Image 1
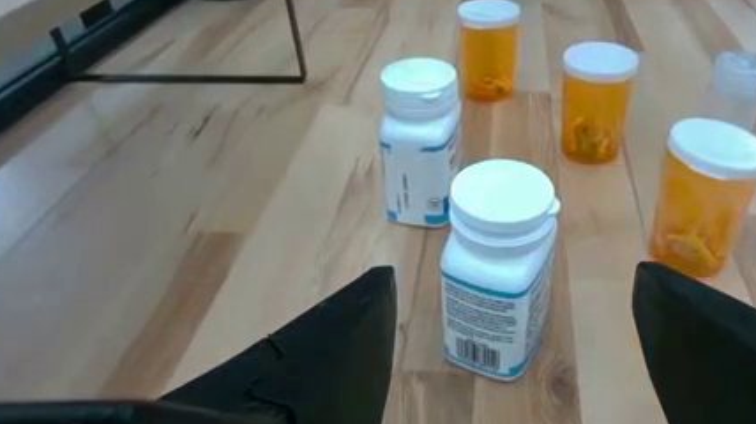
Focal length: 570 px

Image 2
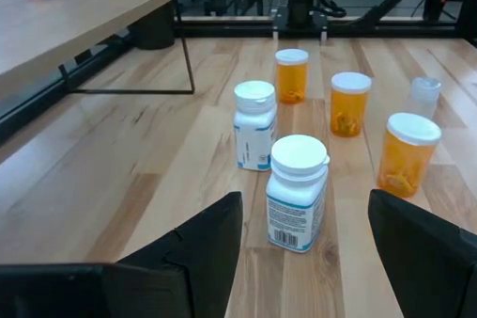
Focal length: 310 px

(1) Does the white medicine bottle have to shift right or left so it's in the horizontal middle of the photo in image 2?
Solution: left
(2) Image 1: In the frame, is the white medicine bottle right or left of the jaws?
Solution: right
